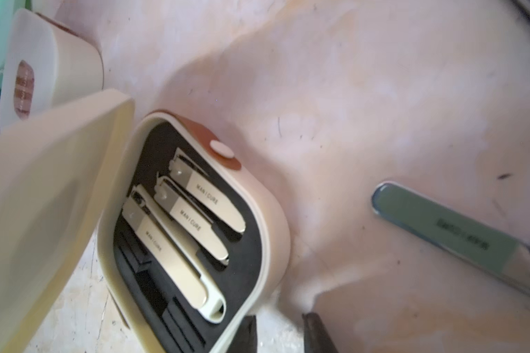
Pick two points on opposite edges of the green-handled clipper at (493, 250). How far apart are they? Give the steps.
Real span ≈ 1.2 cm
Opposite edges: (484, 270), (502, 232)
Span in pixels = √((502 - 484)² + (270 - 232)²) = 42 px
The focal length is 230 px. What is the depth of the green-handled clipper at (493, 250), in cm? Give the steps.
Depth = focal length × real span / span in pixels = 230 × 1.2 / 42 = 6.6 cm
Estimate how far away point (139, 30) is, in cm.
16.0
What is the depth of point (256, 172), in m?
0.115
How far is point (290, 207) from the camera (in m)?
0.107
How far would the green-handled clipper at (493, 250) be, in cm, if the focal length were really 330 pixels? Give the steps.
Depth = focal length × real span / span in pixels = 330 × 1.2 / 42 = 9.4 cm
